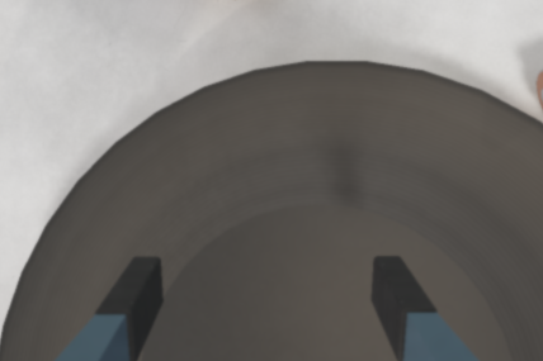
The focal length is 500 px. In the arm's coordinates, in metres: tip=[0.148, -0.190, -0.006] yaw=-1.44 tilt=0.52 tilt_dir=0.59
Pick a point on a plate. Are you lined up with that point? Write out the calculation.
Plate: at (303, 236)
Going straight down, the gripper lands at: (298, 283)
Error right in the picture ≈ 0.002 m
Error up in the picture ≈ 0.018 m
Picture right, in the arm's axes = (cos(yaw), sin(yaw)) = (cos(-1.44), sin(-1.44)) = (0.130, -0.991)
Picture up, in the arm's axes = (-sin(yaw), cos(yaw)) = (0.991, 0.130)
Move = error right × picture right + error up × picture up = 0.002 × (0.130, -0.991) + 0.018 × (0.991, 0.130) = (0.018, 0.000) m
Target = tip + move = (0.148, -0.190) + (0.018, 0.000) = (0.166, -0.190) m
Length of the move = √(0.018² + 0.000²) = 0.018 m
Lined up (within 0.02 m)? 0.018 < 0.02, so yes
